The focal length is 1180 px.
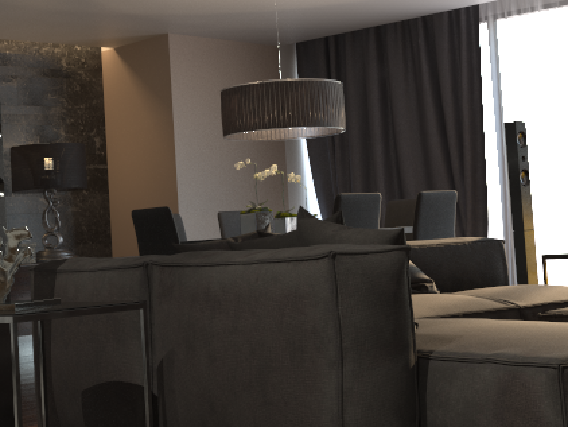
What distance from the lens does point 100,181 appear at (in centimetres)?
1041

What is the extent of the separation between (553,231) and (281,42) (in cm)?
299

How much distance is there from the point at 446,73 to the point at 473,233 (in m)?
1.35

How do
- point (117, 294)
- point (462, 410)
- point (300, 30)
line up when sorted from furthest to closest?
1. point (300, 30)
2. point (117, 294)
3. point (462, 410)

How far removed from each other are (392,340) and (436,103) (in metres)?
7.06

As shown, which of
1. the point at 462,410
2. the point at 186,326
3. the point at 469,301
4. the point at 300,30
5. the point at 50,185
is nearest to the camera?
the point at 462,410

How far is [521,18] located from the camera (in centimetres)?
959

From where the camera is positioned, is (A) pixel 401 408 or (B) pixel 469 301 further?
(B) pixel 469 301

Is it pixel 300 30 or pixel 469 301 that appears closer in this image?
pixel 469 301

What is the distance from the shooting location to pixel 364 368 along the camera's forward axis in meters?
3.04

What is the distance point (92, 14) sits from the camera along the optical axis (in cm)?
883

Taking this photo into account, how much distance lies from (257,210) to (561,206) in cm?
309

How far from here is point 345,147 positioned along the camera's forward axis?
1060 centimetres

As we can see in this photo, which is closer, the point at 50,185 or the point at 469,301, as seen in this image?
the point at 469,301

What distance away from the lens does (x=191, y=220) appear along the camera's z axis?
9.85 meters

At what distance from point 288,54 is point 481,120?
208cm

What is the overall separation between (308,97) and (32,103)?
11.4 ft

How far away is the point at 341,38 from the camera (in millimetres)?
10643

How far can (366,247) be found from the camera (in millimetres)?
3151

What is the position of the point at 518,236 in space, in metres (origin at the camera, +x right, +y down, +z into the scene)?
(1.24, 0.12, 6.21)

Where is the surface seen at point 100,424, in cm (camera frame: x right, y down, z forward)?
(-63, 73, 419)

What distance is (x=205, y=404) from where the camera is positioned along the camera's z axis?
3504 millimetres

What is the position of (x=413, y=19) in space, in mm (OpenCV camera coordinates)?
(1118, -1664, 10052)
